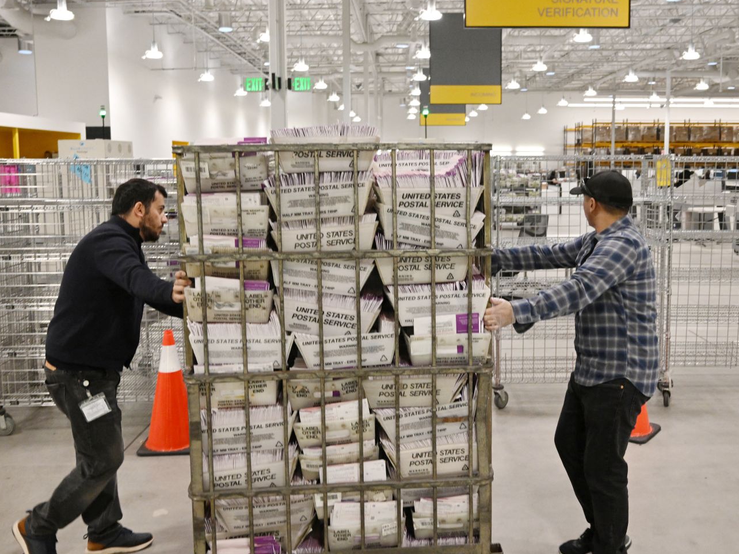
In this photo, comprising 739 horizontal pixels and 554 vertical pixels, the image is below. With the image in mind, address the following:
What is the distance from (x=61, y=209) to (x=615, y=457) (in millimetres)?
4329

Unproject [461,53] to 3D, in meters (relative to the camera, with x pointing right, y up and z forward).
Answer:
(1.57, 3.82, 12.96)

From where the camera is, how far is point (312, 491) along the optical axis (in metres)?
2.51

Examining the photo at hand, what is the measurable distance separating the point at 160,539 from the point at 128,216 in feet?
5.79

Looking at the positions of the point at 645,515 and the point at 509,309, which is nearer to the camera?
the point at 509,309

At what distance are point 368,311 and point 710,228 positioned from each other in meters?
17.2

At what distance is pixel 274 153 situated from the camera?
255 cm

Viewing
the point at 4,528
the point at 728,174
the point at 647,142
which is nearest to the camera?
the point at 4,528

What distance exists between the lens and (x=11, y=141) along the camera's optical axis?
61.2 ft

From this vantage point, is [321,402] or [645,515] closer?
[321,402]

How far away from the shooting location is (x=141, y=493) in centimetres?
458

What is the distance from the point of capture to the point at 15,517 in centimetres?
425

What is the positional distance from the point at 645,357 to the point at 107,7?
1905 centimetres

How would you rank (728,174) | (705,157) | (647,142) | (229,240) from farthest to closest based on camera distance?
(647,142) → (728,174) → (705,157) → (229,240)

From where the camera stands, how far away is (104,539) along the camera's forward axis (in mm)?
3828

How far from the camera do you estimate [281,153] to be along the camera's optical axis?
8.12ft

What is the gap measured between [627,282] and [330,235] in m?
1.51

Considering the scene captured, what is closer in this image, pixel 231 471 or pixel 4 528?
pixel 231 471

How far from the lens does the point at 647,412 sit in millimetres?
5996

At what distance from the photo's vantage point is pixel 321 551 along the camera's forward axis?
2.54m

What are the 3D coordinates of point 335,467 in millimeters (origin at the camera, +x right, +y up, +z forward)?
(-116, -644, 2525)

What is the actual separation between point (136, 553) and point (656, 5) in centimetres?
2236

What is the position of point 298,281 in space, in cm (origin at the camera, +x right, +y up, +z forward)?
(-24, -1, 250)
